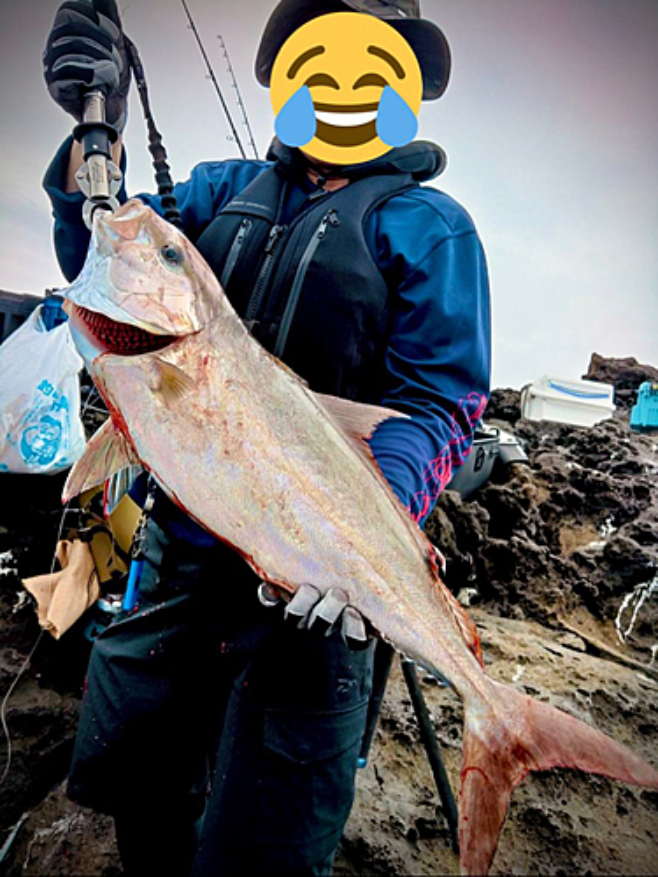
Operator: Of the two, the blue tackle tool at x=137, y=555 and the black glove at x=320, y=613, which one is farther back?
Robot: The blue tackle tool is the more distant one.
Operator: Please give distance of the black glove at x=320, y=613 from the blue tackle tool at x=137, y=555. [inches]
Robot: Close to 16.4 in.
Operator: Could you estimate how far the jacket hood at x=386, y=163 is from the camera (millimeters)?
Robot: Its depth is about 848 mm.
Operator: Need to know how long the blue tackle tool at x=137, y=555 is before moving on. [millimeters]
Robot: I'd guess 206 mm.
